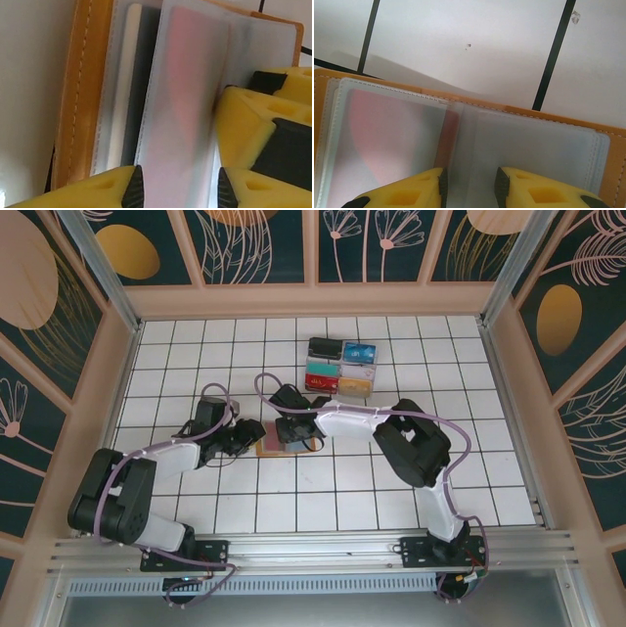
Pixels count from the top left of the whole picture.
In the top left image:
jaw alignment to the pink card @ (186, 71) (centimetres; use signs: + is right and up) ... [+0.2, +1.0]
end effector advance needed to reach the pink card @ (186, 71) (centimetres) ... 4.4
